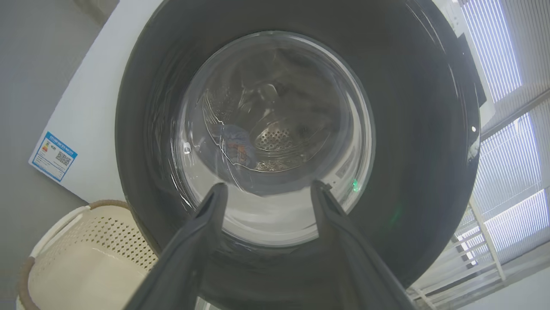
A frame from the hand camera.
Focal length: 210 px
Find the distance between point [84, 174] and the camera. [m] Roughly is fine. Depth: 0.41 m.
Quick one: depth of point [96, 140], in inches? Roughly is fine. Estimated at 15 in.
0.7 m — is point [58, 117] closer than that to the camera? Yes
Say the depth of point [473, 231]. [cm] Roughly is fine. It's roughly 135 cm from the lens.
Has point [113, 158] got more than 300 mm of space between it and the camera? Yes
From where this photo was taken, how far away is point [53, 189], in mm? Its depth is about 423 mm.
